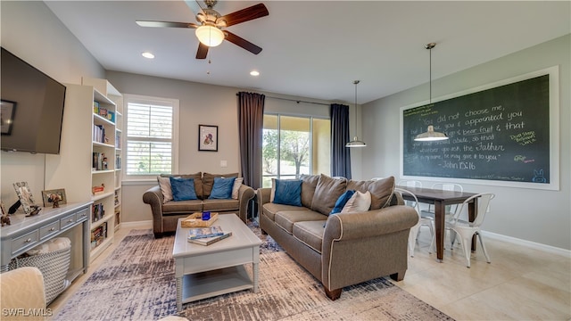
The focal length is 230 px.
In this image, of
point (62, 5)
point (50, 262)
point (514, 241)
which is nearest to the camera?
point (50, 262)

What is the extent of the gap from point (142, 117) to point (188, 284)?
332 centimetres

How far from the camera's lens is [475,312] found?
5.83ft

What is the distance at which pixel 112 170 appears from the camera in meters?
3.27

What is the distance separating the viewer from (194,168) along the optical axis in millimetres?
4465

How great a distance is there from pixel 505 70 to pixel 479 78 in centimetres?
32

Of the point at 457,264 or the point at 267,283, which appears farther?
the point at 457,264

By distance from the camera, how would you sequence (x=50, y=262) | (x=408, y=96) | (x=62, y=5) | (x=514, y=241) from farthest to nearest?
(x=408, y=96) > (x=514, y=241) > (x=62, y=5) > (x=50, y=262)

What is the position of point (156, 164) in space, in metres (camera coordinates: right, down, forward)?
(-2.41, 0.07, 4.22)

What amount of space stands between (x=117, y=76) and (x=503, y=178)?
650 centimetres

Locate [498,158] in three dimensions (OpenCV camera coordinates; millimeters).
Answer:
(3242, -34, 3447)

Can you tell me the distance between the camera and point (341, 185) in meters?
2.84

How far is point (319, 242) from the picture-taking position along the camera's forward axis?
6.61 feet

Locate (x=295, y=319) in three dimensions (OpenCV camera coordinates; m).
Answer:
(0.08, 1.18, 1.68)

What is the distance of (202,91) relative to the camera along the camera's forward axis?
14.8ft

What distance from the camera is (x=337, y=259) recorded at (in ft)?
6.15

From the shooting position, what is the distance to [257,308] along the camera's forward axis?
1796 mm

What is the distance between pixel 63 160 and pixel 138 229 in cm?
184

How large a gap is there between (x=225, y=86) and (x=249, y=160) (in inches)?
62.8

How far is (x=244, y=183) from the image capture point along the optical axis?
185 inches

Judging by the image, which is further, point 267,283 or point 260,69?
point 260,69

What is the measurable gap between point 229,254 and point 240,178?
235 cm

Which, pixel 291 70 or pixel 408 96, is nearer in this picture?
pixel 291 70
